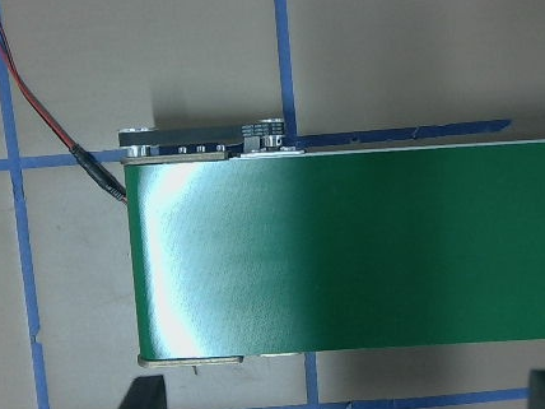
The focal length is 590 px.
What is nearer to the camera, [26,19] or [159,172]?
[159,172]

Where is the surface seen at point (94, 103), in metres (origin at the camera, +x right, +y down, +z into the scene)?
(-0.151, -0.086, 0.506)

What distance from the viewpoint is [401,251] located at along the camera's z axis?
1.437ft

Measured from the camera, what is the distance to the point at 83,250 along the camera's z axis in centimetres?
52.5

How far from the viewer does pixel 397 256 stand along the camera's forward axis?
439 millimetres

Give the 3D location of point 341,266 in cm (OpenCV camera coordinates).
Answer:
(5.2, 4.6, 44.2)

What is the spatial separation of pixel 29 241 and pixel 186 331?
175 millimetres

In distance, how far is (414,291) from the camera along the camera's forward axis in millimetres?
441

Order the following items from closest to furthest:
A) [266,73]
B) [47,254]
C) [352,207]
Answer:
[352,207], [266,73], [47,254]

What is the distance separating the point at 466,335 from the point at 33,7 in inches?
17.27

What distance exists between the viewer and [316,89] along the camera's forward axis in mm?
495

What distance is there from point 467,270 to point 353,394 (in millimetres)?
169

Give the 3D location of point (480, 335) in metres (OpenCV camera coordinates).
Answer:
(0.156, 0.098, 0.443)

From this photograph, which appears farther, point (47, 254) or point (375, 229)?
point (47, 254)

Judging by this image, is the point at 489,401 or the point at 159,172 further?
the point at 489,401

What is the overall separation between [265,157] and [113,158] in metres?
0.152

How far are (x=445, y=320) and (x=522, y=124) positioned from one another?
182 millimetres

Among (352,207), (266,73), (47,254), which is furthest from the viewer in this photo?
(47,254)

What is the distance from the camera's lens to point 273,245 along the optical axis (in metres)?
0.442

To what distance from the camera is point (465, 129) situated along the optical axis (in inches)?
19.45

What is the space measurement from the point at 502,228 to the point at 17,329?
0.420 meters

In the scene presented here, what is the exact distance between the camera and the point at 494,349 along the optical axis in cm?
52.0

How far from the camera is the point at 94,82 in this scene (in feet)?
1.650
